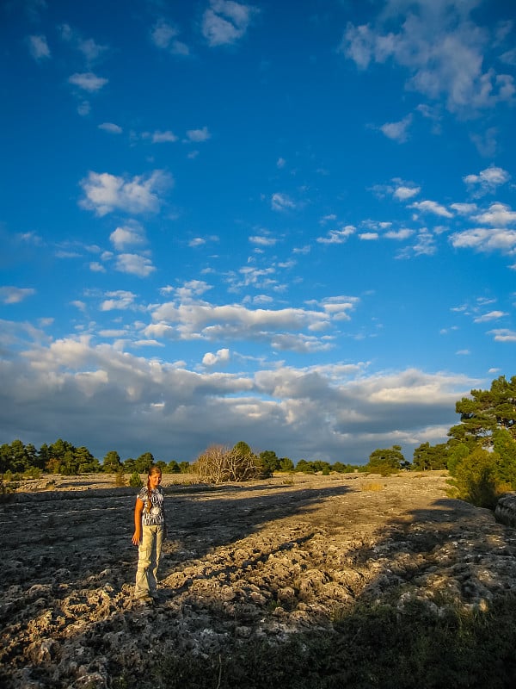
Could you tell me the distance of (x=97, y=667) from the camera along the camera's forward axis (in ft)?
17.6

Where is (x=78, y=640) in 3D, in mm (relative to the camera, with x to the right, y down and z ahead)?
(-2325, 3831, 5938)

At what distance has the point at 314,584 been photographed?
329 inches

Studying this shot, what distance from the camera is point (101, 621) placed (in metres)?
6.41

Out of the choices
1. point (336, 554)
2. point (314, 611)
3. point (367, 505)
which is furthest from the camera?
point (367, 505)

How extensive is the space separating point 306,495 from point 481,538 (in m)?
15.6

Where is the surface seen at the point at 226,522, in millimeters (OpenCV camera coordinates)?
(-1035, 5858, 15102)

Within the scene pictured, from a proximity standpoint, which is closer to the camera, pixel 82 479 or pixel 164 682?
pixel 164 682

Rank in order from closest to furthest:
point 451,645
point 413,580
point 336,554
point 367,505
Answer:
point 451,645 < point 413,580 < point 336,554 < point 367,505

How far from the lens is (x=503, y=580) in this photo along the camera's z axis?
26.2 ft

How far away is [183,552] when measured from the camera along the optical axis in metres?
10.4

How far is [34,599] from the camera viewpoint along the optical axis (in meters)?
7.20

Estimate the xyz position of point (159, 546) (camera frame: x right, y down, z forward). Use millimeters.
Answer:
(-1737, 3558, 8078)

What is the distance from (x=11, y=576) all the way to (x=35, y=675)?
153 inches

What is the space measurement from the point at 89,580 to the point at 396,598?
5.31 m

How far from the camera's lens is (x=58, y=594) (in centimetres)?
748

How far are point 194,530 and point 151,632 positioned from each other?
7.78m

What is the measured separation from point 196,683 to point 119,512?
14.6 meters

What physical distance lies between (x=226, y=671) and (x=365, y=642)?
2.04 metres

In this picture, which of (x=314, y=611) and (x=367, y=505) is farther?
(x=367, y=505)

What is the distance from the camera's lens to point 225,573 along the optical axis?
8758 millimetres

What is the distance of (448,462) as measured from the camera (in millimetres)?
30484

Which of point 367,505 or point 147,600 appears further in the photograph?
point 367,505
